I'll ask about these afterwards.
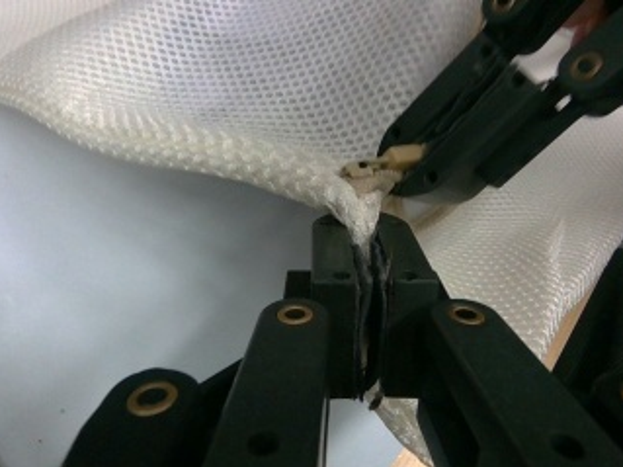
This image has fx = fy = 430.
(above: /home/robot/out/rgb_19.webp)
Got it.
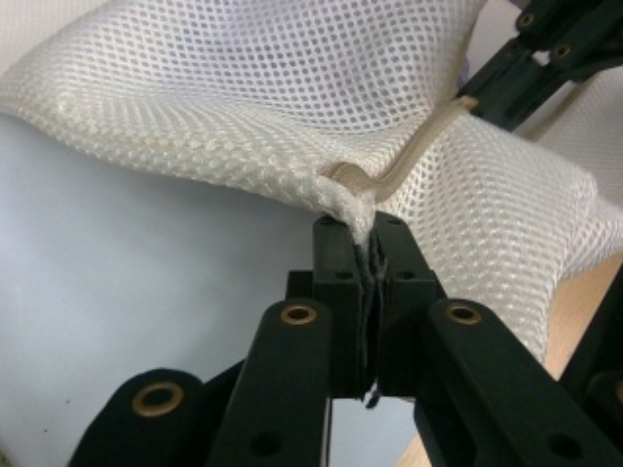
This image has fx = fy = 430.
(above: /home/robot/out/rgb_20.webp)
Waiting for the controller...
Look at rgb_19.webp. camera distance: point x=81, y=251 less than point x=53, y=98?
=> no
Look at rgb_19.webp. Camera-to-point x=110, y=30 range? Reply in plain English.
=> 0.172 meters.
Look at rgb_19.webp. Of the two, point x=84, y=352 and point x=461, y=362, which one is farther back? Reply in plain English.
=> The more distant is point x=84, y=352.
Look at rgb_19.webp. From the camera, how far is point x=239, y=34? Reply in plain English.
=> 0.183 meters, roughly.
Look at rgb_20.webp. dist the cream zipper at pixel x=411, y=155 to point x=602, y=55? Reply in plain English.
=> 0.078 meters
